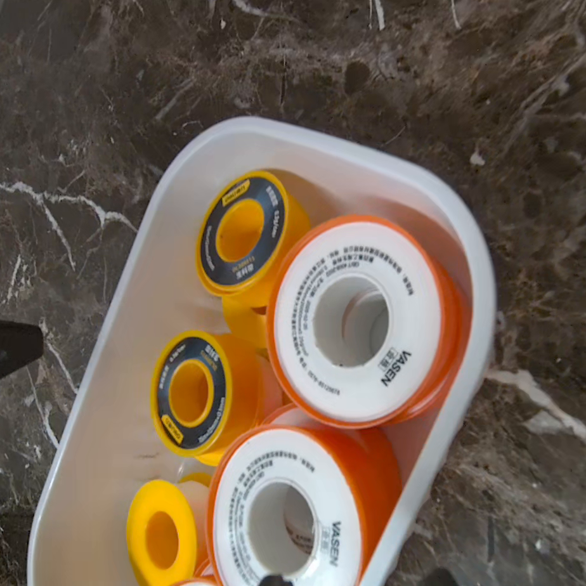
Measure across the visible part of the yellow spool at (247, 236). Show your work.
Real span ≈ 5.5 cm
Edges: (215, 295), (279, 181)
Span in pixels = √((279 − 215)² + (295 − 181)²) = 131 px
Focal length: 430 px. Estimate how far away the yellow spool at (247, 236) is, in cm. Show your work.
Depth = focal length × real span / span in pixels = 430 × 5.5 / 131 = 18.1 cm
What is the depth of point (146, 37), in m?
0.321
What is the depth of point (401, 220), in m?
0.152
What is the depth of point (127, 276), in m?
0.190
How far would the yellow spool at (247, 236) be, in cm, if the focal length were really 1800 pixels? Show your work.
Depth = focal length × real span / span in pixels = 1800 × 5.5 / 131 = 75.6 cm
